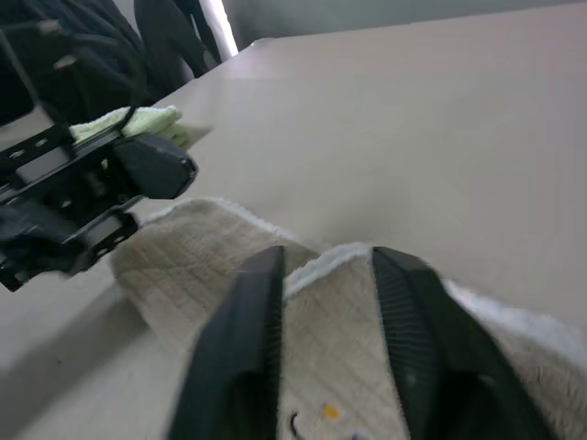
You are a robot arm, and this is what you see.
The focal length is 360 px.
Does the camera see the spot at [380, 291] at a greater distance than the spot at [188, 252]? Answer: no
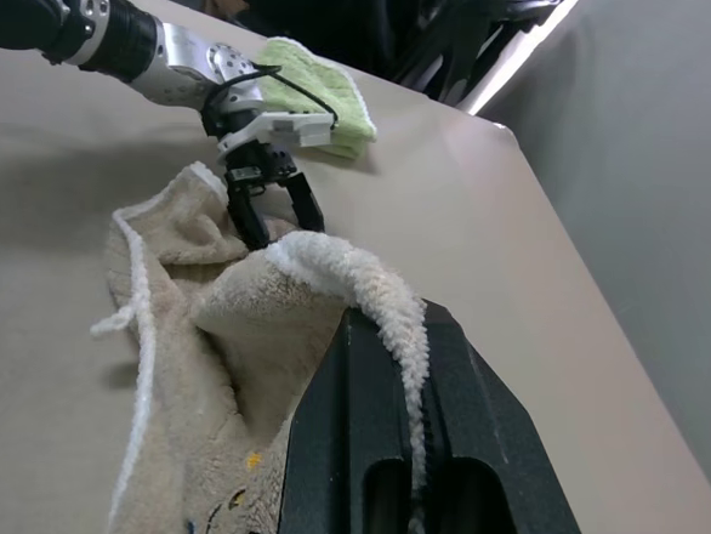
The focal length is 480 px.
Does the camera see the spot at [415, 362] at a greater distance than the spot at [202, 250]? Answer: no
